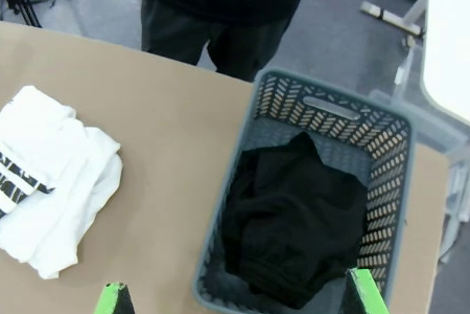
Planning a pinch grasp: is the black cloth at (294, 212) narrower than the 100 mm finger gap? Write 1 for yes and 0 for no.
0
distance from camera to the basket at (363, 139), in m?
0.558 m
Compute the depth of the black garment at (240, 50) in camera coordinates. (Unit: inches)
34.5 in
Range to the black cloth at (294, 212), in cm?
40.5 cm
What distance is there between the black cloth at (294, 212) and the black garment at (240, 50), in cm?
59.7 cm
